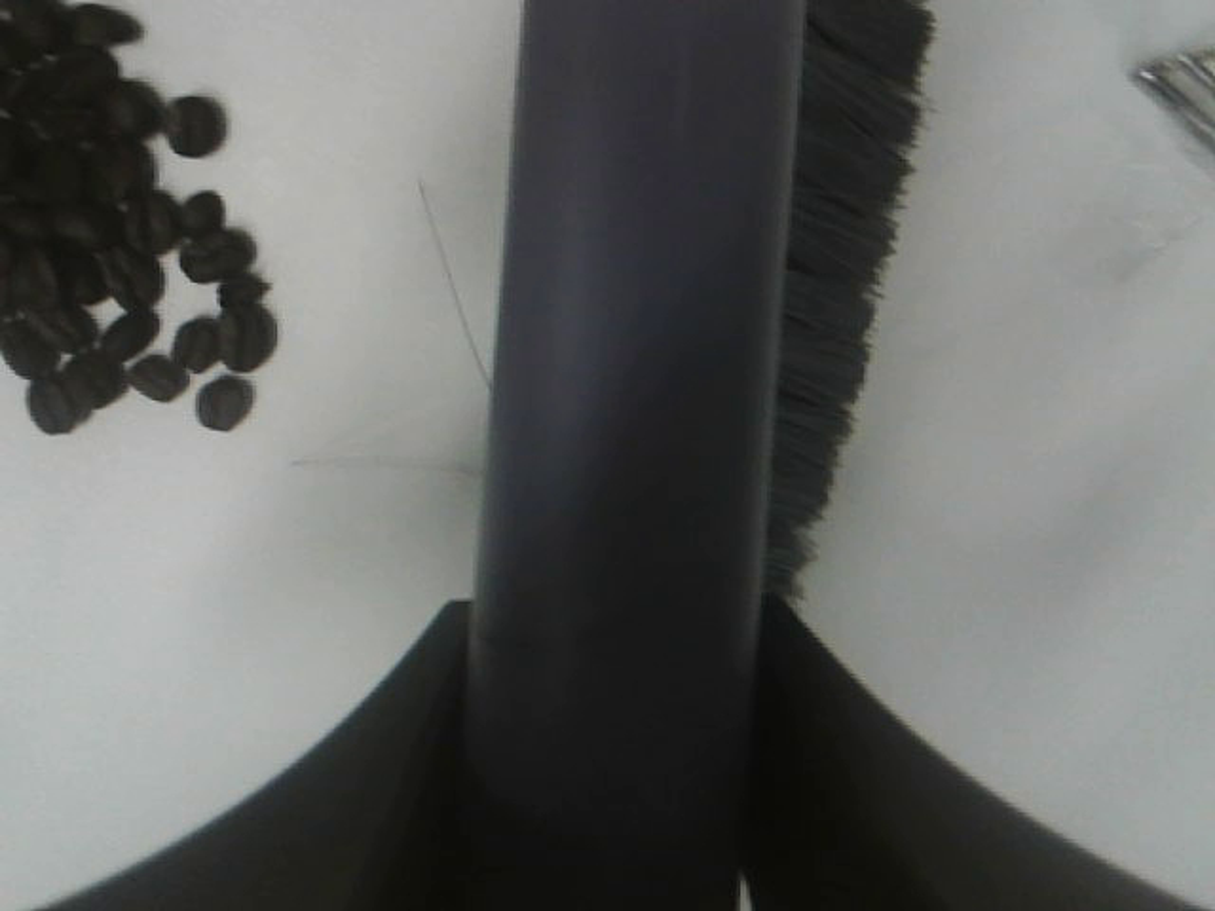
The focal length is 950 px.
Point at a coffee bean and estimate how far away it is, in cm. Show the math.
Location: (224, 399)
Endpoints: (202, 424), (245, 381)
Span in pixels = √((245 − 202)² + (424 − 381)²) = 61 px
Real span ≈ 1.0 cm
Depth = focal length × real span ÷ span in pixels = 950 × 1.0 ÷ 61 = 15.6 cm
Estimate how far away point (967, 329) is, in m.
0.177
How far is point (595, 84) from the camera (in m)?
0.086
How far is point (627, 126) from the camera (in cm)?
8.6
